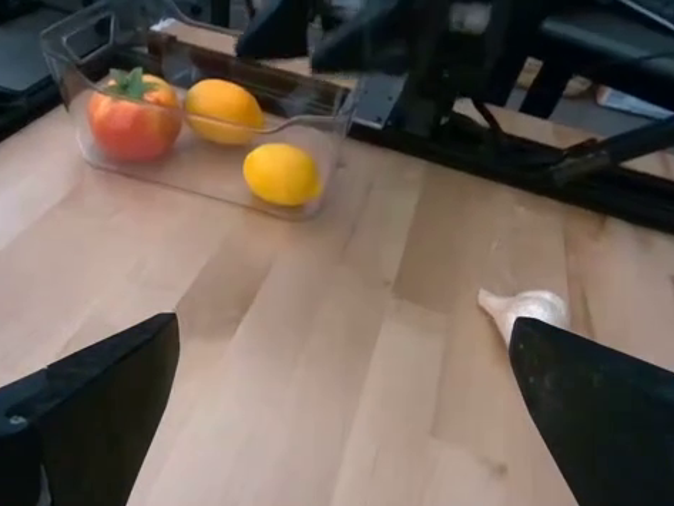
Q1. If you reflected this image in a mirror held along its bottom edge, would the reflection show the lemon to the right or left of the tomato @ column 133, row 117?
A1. right

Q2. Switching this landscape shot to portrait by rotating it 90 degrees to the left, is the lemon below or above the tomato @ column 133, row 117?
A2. above

